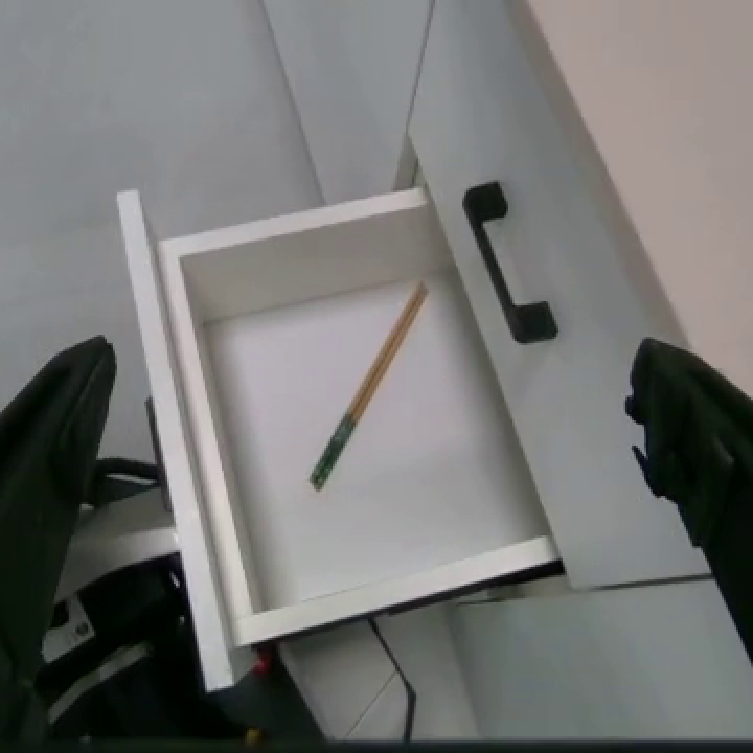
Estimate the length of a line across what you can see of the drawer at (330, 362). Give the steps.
Real size ≈ 32.3 cm
Edge pixels: (301, 213), (380, 609)
Size in the image = √((380 - 301)² + (609 - 213)²) = 404 px
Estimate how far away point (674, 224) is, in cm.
24.0
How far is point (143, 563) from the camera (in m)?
0.76
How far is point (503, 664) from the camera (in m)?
0.64
